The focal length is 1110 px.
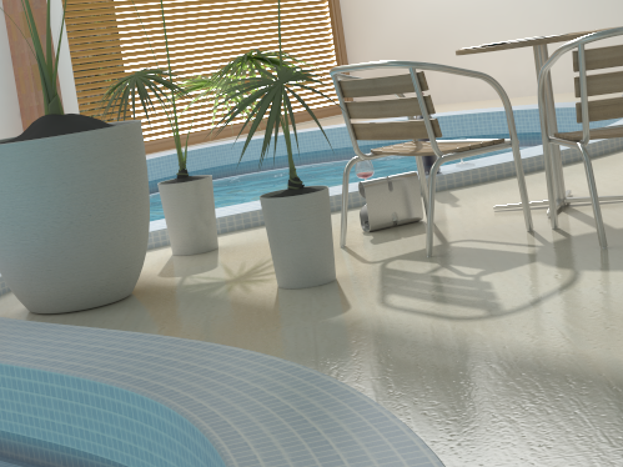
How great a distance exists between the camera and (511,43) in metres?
4.55

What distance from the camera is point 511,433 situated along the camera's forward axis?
88.4 inches

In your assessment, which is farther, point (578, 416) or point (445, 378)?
point (445, 378)

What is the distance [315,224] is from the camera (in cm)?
383

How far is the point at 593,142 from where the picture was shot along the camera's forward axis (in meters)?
6.31

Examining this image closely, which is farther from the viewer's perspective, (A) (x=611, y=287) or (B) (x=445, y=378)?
(A) (x=611, y=287)

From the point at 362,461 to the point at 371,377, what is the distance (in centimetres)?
76

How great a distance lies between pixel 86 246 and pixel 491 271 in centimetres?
139

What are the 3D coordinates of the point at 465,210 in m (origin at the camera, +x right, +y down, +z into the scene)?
(0.69, -0.11, 5.07)

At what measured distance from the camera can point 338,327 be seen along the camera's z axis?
10.7 feet

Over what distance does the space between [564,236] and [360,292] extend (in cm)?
92

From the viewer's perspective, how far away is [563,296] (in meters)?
3.27

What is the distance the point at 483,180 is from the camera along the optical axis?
5921mm

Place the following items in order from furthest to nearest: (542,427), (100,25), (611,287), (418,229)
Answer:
(100,25) > (418,229) > (611,287) > (542,427)

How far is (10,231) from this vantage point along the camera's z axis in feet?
12.6

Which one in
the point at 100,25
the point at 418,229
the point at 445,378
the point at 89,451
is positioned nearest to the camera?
the point at 445,378

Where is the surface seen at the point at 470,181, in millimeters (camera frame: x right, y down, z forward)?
(828, -275, 5885)

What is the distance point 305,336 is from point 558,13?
9389 millimetres

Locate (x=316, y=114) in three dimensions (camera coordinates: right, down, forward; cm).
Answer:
(6, -147, 1357)

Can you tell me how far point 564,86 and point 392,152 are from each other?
7937 mm

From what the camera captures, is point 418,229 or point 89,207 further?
point 418,229

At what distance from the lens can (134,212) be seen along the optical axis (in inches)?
156

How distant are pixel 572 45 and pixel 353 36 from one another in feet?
33.4
